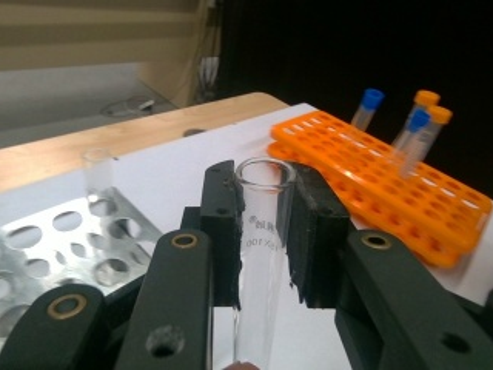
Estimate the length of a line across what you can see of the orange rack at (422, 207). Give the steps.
Actual size ≈ 23.7 cm
Edge pixels: (273, 129), (477, 241)
Size in the image = √((477 − 273)² + (241 − 129)²) = 233 px
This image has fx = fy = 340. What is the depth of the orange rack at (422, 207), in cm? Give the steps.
Distance = focal length × actual size / size in the image = 340 × 23.7 / 233 = 34.6 cm
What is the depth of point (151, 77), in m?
2.144
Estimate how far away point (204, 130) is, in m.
0.514
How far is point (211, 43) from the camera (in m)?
1.832
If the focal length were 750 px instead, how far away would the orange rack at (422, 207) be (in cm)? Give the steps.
Distance = focal length × actual size / size in the image = 750 × 23.7 / 233 = 76.3 cm
